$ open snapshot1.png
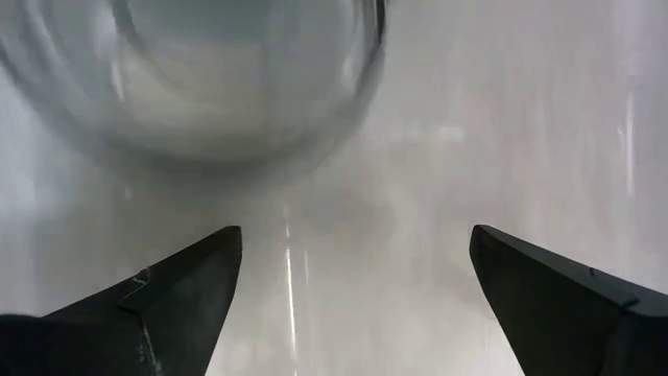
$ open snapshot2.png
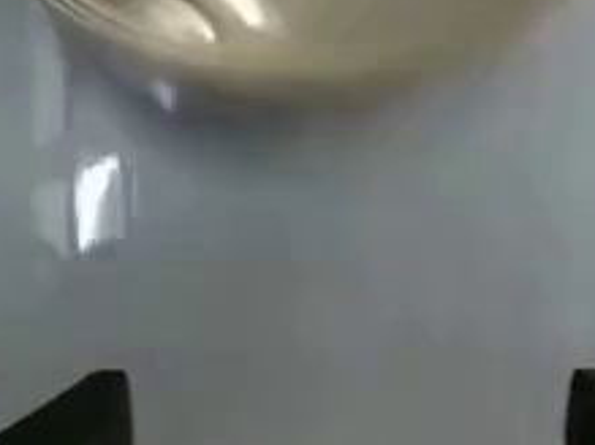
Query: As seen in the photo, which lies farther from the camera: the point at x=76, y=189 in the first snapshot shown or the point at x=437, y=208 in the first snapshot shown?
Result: The point at x=437, y=208 in the first snapshot shown is the farther one.
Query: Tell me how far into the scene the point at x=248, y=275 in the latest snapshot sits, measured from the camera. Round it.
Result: The camera is 15 centimeters from the point at x=248, y=275 in the latest snapshot.
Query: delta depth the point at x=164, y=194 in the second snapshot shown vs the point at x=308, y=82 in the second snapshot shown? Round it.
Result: Looks like 3 centimeters.
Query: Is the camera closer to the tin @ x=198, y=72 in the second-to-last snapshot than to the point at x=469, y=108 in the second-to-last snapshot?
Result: Yes.
